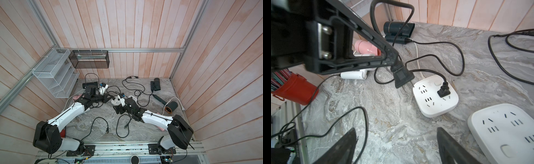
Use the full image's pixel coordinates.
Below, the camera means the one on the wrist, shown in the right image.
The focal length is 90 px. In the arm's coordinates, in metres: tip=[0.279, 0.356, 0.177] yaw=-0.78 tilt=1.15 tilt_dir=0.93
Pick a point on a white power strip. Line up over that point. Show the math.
White power strip: at (427, 107)
Spot straight below the gripper: (417, 147)
Gap right in the picture ≈ 0.039 m
Gap up in the picture ≈ 0.075 m
Picture right, in the arm's axes = (cos(yaw), sin(yaw)) = (cos(-0.78), sin(-0.78)) = (0.711, -0.703)
Picture up, in the arm's axes = (-sin(yaw), cos(yaw)) = (0.703, 0.711)
Move = gap right × picture right + gap up × picture up = 0.039 × (0.711, -0.703) + 0.075 × (0.703, 0.711) = (0.080, 0.026) m
Goal = tip + move = (0.279, 0.356) + (0.080, 0.026) = (0.359, 0.382) m
Length of the move = √(0.080² + 0.026²) = 0.084 m
Lined up to begin with (within 0.02 m)? 0.084 ≥ 0.02, so no
